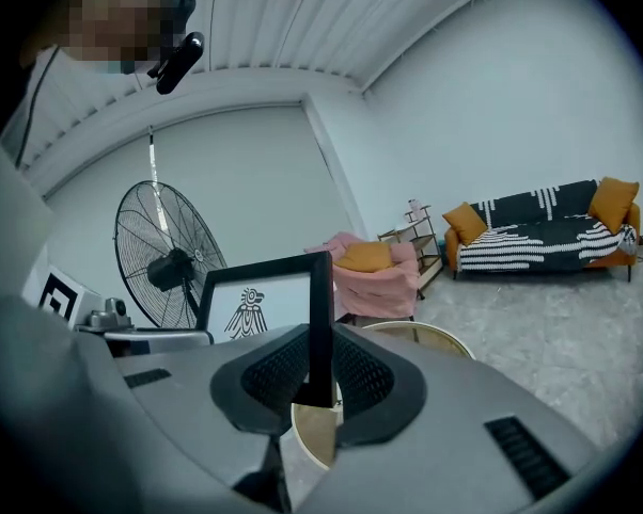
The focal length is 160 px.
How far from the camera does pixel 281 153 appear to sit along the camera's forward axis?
1432mm

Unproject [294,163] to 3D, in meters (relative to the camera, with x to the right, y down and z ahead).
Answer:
(-0.283, -0.957, 1.490)

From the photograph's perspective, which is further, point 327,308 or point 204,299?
point 204,299

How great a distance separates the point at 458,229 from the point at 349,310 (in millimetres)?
1198

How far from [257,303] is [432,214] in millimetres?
2307

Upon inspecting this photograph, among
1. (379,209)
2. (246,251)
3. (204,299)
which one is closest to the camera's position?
(204,299)

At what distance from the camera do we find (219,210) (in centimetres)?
120.4

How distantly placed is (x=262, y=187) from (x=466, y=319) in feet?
6.511

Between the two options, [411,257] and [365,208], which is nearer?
[411,257]

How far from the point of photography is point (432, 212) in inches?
70.43

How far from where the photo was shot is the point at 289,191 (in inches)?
57.81

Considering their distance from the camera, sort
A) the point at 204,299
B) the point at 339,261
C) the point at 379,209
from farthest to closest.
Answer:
1. the point at 379,209
2. the point at 339,261
3. the point at 204,299

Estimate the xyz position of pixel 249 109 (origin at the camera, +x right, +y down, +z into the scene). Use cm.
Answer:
(-79.9, -160.7, 127.8)

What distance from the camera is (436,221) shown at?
1.784 meters

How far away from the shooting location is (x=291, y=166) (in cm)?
147.5

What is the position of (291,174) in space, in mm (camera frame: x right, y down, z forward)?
(-306, -822, 1473)

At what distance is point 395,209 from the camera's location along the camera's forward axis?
5.832 ft

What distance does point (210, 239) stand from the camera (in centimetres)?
66.7

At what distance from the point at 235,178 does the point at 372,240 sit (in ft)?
4.725

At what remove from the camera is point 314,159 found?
1.585 metres

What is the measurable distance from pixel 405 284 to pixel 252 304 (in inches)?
35.93

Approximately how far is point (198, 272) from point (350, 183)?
58.36 inches

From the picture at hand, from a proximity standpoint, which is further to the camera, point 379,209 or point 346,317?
point 379,209
